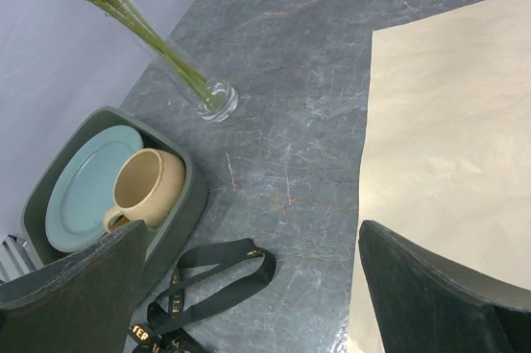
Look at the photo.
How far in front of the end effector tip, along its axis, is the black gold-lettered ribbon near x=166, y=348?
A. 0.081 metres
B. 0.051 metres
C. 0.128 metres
B
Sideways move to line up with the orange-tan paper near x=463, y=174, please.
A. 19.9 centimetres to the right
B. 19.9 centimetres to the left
A
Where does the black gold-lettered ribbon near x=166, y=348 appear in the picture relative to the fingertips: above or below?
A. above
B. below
B
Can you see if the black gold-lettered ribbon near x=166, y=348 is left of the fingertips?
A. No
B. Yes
B
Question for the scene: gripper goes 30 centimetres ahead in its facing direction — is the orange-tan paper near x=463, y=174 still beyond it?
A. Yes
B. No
B
